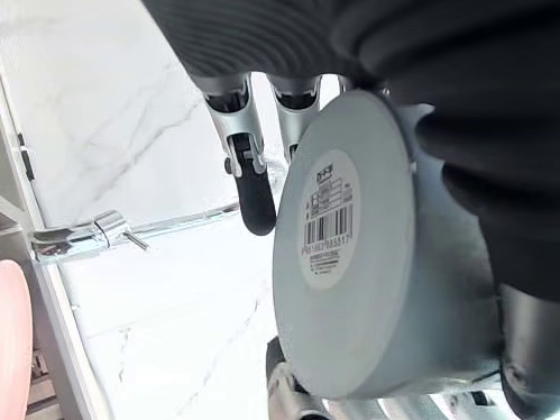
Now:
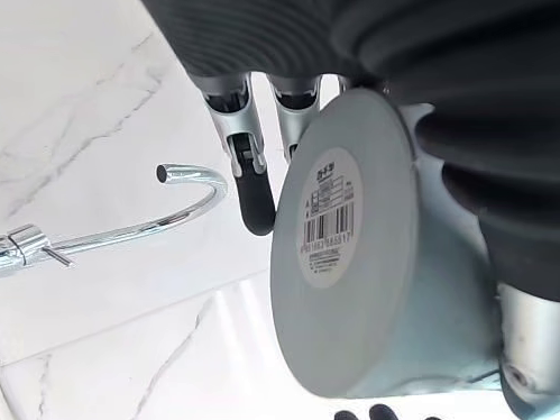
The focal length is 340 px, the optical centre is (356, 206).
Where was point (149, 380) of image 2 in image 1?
[214, 356]
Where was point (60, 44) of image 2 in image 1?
[135, 38]
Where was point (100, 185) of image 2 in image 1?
[172, 173]
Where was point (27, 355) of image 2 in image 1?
[109, 328]
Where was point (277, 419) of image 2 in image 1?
hidden
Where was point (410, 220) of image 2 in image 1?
moved
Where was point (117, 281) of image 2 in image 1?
[186, 263]
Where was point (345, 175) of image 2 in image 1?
moved
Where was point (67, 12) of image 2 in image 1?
[141, 6]
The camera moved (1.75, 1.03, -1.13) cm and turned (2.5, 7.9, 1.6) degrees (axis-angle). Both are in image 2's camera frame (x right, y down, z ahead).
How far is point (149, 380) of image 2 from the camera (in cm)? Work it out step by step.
Same point in image 1: (214, 356)
Lens distortion: small
With the camera's turn undone = (214, 356) rotated by (-2.5, -7.9, -1.6) degrees = (156, 391)
Parallax in y = 391 − 380 = 11 px
Pixels from centre = 391 − 206 = 185 px
Depth = (focal length × move down − pixels from centre × move ahead) ÷ parallax = (340 × 1.03 − 185 × (-1.13)) ÷ 11 = (350.2 − (-209.05)) ÷ 11 = 559.25 ÷ 11 = 50.8 cm
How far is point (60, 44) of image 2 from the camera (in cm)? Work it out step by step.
Same point in image 1: (135, 38)
Lens distortion: small
With the camera's turn undone = (135, 38) rotated by (-2.5, -7.9, -1.6) degrees = (62, 46)
Parallax in x = 62 − 60 = 2 px, too small to triangulate
Estimated depth ≈ 50.4 cm
